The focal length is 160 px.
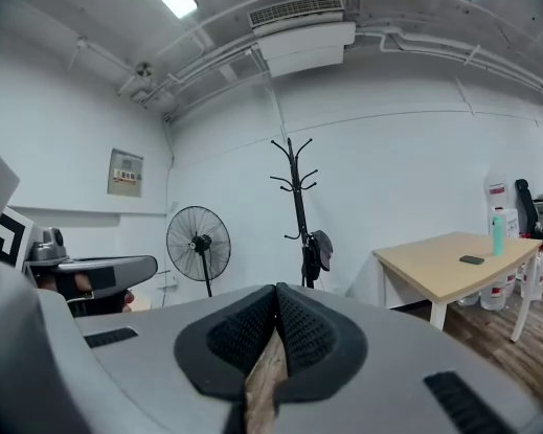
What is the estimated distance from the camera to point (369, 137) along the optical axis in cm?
144.7

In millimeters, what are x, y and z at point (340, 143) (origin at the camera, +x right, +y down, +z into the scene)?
(761, -799, 1548)

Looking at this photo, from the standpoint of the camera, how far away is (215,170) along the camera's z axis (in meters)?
1.990

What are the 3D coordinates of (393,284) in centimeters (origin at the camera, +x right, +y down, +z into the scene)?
(128.3, 74.1, 136.9)

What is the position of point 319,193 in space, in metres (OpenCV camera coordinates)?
(0.508, -0.239, 1.614)

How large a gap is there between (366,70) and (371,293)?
108.22 inches

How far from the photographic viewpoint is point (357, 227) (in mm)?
1497

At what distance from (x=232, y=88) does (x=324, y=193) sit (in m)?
2.025

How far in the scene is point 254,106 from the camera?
6.018 ft

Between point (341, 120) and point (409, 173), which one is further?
point (341, 120)

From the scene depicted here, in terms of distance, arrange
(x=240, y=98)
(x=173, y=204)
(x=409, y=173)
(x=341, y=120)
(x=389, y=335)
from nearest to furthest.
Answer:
(x=389, y=335) → (x=409, y=173) → (x=341, y=120) → (x=240, y=98) → (x=173, y=204)

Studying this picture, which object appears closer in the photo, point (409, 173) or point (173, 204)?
point (409, 173)

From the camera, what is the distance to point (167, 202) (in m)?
2.146

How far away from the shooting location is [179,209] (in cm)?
215.4

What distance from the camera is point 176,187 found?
7.201 ft

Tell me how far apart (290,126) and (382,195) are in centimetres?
130.1

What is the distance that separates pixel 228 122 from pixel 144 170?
1.359 m

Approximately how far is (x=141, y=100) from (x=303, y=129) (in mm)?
2400

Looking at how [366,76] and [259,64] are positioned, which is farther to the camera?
[259,64]

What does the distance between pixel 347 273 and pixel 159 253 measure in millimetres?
2370

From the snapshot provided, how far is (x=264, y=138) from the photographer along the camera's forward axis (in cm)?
179.8

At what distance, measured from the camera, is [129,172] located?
1598 millimetres

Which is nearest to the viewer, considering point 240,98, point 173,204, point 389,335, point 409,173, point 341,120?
point 389,335
